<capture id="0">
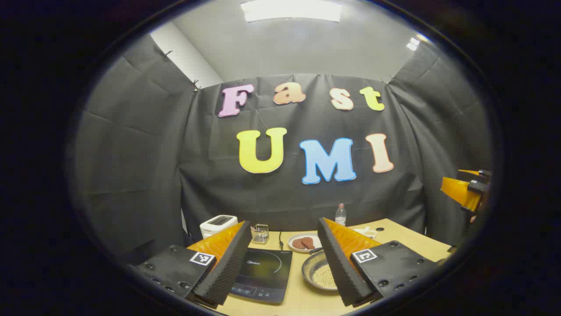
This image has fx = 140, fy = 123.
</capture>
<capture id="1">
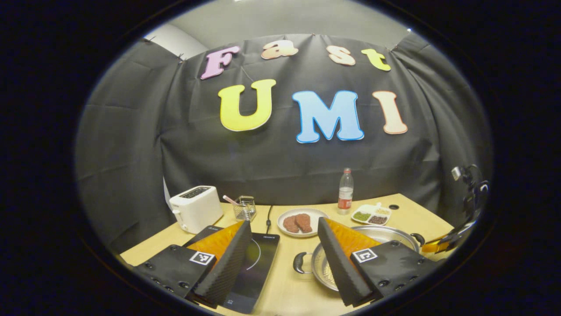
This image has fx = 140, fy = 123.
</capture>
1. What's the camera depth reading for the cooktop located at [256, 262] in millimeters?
263
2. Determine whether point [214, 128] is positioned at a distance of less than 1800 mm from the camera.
yes
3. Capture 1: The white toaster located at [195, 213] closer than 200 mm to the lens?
no
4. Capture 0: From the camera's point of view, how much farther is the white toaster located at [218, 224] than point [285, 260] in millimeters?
152
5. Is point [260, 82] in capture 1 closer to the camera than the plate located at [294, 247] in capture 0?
no
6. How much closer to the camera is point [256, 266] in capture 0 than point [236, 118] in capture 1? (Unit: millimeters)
344
